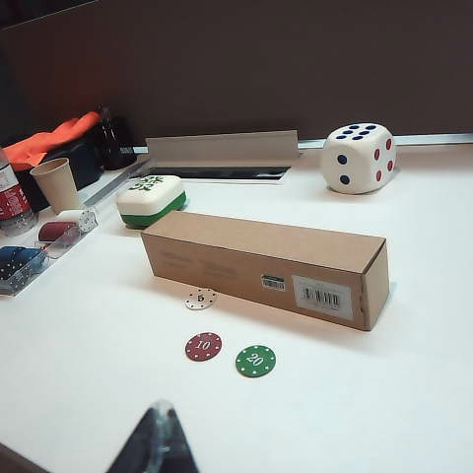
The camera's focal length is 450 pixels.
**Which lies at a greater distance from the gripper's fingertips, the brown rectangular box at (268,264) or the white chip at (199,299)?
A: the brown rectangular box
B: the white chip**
B

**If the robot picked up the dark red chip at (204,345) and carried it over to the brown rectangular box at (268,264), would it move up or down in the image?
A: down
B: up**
B

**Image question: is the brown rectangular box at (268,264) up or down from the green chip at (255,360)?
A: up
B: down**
A

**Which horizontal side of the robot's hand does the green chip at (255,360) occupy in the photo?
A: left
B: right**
B

